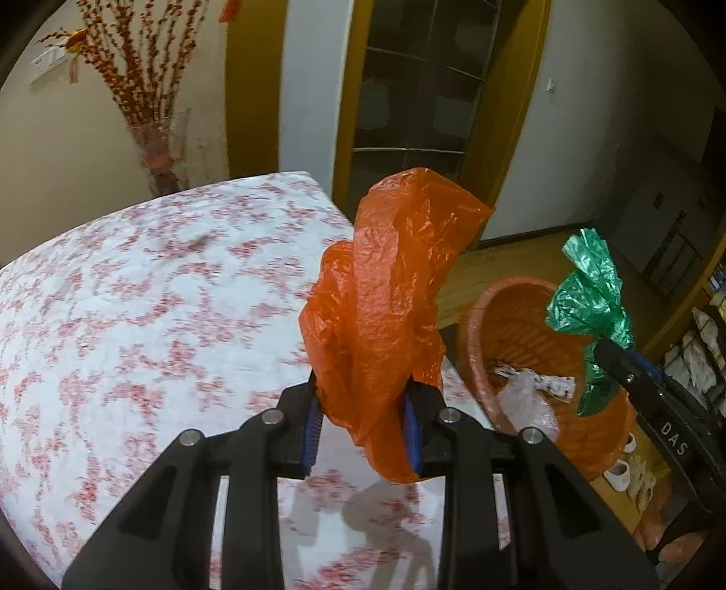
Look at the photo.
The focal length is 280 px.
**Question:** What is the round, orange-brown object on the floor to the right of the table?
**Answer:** A waste bin or basket

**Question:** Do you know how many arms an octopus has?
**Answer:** An octopus has eight arms.

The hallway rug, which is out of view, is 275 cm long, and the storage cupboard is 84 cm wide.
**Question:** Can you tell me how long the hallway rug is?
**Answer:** 275 cm

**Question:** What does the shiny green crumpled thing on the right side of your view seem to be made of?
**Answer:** It seems to be made of thin, shiny plastic or foil.

**Question:** Compute the depth of the orange plastic bag seen at (386, 309) in camera coordinates. (in mm)
**Answer:** 86

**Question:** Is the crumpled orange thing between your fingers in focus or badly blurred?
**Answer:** In focus

